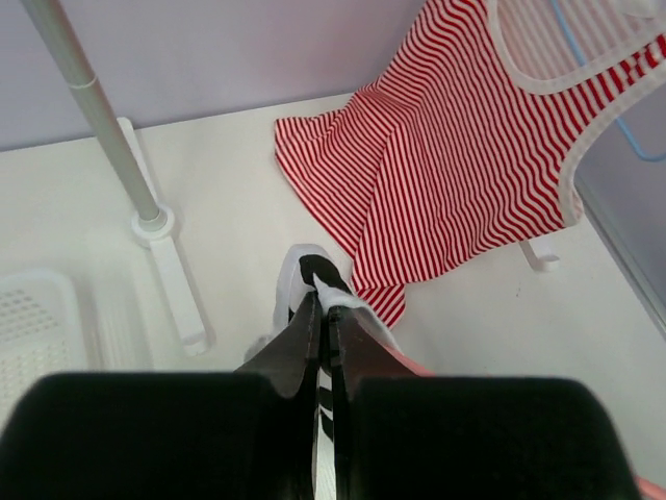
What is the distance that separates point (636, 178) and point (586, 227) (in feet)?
0.347

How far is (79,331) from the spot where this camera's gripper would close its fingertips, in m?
0.344

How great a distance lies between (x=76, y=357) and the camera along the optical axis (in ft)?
1.226

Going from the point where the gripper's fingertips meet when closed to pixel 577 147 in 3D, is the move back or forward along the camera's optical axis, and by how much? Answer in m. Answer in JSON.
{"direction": "forward", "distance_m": 0.203}

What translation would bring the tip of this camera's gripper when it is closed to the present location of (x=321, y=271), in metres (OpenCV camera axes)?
(-0.003, -0.013, 0.003)

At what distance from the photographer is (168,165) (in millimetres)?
596

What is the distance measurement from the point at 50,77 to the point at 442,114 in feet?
1.655

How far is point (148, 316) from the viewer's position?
1.643 feet

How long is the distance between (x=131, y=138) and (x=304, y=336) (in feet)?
1.944

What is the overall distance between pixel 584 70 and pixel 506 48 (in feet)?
0.349

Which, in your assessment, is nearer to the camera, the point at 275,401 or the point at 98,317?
the point at 275,401

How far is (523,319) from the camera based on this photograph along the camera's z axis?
552 mm

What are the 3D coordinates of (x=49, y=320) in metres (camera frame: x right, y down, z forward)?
(-0.324, 0.076, 0.456)

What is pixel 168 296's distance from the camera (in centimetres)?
49.4

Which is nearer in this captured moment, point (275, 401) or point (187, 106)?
point (275, 401)

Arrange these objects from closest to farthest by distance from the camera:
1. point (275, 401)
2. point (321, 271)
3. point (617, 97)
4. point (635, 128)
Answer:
1. point (275, 401)
2. point (321, 271)
3. point (617, 97)
4. point (635, 128)

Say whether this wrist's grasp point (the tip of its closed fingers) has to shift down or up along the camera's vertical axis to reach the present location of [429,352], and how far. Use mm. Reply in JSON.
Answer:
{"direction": "down", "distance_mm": 107}

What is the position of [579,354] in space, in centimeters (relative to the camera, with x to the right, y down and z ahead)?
(32.8, 13.5, 54.0)

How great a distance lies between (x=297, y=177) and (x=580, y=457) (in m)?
0.590

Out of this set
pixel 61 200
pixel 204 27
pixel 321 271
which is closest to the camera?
pixel 321 271

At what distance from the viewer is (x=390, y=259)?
55.0 cm

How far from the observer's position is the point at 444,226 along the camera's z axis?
535 millimetres

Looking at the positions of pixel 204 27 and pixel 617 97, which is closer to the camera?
pixel 617 97

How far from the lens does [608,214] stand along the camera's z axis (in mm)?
668

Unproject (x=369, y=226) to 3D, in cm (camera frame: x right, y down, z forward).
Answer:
(4.9, -3.8, 56.9)

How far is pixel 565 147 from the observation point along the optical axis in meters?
0.362

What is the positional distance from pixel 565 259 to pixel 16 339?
72.7cm
